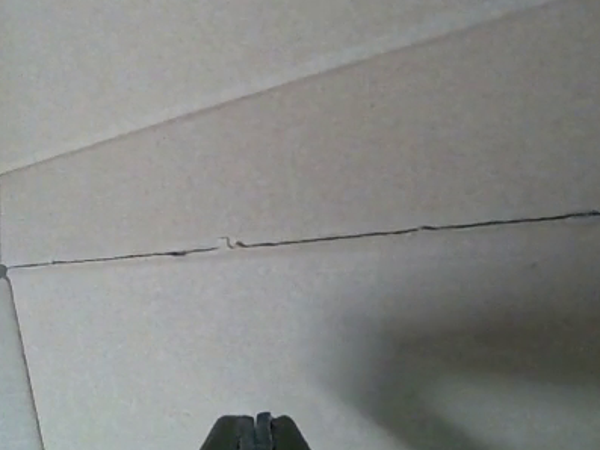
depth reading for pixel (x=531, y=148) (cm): 9
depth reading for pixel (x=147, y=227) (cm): 14
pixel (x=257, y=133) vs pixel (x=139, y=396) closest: pixel (x=257, y=133)
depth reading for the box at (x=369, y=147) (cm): 10
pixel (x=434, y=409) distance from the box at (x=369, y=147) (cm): 5
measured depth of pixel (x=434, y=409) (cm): 10
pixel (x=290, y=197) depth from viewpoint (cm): 12
